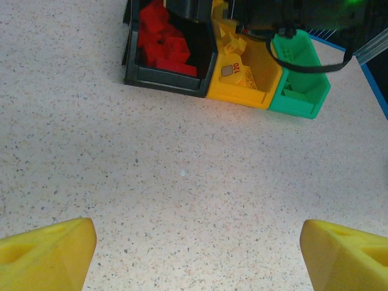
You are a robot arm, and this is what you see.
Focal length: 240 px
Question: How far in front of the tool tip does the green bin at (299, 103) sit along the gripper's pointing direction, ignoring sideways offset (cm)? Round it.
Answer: Around 35 cm.

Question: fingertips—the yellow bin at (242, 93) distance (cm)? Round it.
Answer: Around 32 cm.

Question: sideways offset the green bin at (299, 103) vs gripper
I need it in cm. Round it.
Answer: Right 19 cm.

